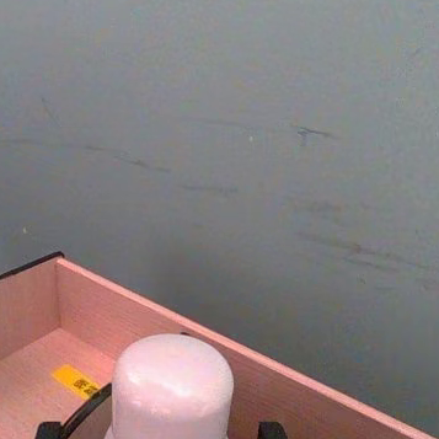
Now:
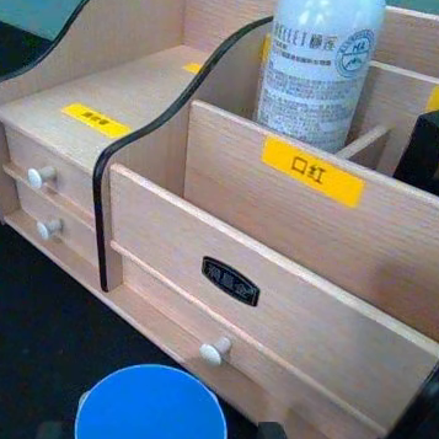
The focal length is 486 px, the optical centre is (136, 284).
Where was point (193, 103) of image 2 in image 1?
out of view
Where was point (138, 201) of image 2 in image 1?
out of view
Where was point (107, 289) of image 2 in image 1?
out of view
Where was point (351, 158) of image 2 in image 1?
out of view
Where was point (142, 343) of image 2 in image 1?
out of view
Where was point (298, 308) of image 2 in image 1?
out of view
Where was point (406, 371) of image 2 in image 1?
out of view
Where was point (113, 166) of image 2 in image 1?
out of view
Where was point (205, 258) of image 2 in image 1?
out of view
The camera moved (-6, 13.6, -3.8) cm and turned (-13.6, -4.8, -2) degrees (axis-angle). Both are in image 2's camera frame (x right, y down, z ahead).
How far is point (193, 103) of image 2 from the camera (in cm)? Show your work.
In image 1: out of view, so can't triangulate
Depth ≈ 25.0 cm
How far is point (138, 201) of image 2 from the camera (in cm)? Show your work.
In image 1: out of view, so can't triangulate
Depth ≈ 22.9 cm
